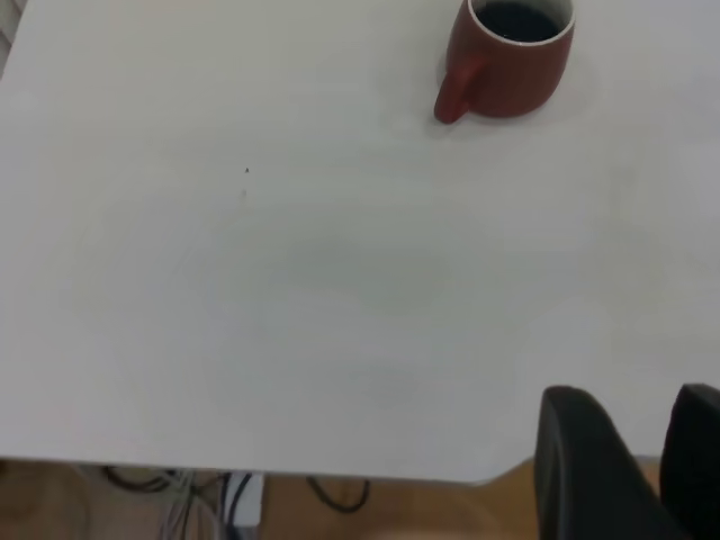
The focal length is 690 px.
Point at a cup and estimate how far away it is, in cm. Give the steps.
Position in the image: (507, 60)
Edges: (446, 61), (566, 61)
Apparent size = 566 − 446 = 120 px
Actual size ≈ 9.0 cm
Distance from the camera = focal length × actual size / apparent size = 690 × 9.0 / 120 = 51.8 cm
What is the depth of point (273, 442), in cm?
46.1
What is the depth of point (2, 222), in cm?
51.9
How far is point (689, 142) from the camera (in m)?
0.554
